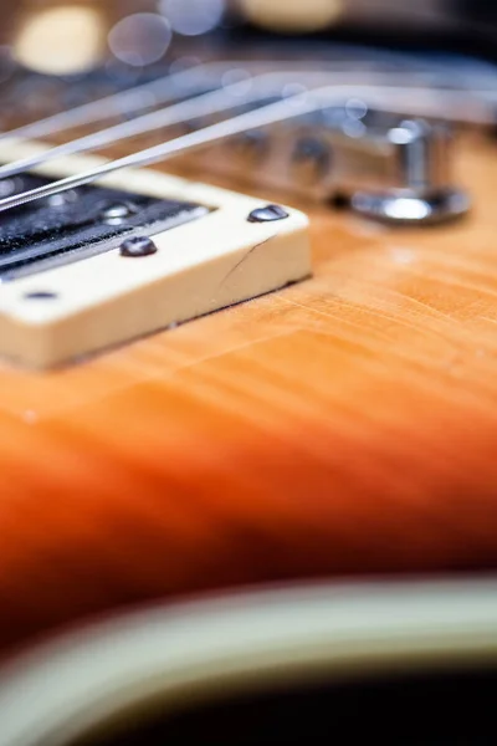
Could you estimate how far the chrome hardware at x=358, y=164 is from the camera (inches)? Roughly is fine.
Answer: It's roughly 12 in from the lens.
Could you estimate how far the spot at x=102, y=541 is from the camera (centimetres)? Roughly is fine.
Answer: That's 21 cm.
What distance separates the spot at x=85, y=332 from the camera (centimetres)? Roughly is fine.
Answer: Its depth is about 23 cm.
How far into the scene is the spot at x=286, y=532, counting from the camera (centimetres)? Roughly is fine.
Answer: Close to 21 cm.
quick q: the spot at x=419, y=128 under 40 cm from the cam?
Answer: Yes.
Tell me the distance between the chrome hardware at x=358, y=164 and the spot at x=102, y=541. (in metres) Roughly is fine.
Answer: Around 0.12 m.
